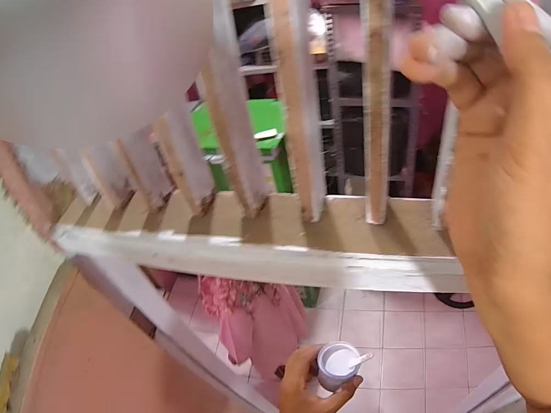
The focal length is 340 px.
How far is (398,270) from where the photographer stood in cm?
29.7

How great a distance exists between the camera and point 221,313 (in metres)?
1.275

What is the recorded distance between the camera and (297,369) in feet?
1.348

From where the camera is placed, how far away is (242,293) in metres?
1.245

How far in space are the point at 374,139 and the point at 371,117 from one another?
0.064 ft

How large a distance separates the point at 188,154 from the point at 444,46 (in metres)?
0.280

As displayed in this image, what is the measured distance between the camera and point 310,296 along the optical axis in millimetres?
2343

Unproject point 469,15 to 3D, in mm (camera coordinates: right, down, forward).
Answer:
(76, -81, 107)

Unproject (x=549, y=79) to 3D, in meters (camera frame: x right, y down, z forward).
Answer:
(0.094, -0.047, 0.084)

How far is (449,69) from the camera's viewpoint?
12.9cm

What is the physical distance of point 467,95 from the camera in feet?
0.453

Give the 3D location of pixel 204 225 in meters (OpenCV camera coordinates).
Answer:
(-0.081, 0.021, 0.380)

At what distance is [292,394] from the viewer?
39.3 cm

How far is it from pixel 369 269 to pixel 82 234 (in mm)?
392

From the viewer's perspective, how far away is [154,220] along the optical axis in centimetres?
40.5

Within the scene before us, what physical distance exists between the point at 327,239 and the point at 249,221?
0.293 feet
